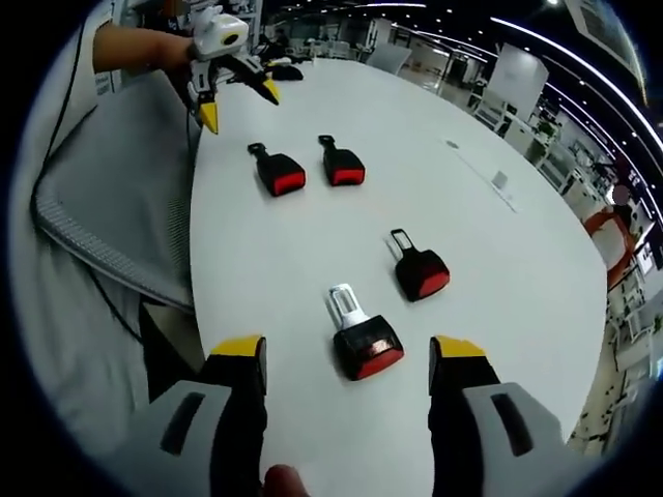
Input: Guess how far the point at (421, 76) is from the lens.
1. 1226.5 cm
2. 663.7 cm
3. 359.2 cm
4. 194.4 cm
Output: 3
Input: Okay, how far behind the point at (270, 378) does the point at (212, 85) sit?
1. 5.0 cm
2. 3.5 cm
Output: 1
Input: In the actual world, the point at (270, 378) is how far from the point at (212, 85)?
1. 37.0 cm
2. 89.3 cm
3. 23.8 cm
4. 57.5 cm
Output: 1
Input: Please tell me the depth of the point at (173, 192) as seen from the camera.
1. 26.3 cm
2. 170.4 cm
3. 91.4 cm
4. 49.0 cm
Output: 1
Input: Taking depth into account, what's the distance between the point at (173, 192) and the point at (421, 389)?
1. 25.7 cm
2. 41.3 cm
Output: 2
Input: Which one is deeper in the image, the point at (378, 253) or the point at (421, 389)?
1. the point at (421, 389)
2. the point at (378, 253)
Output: 2
